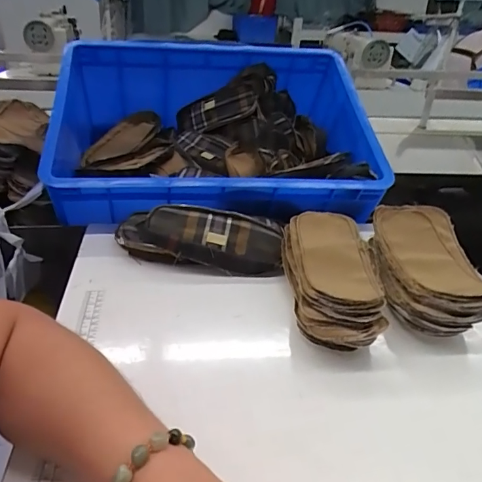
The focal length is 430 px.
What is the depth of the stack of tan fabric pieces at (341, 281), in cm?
50.4
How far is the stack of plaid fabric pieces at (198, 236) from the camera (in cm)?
57.6
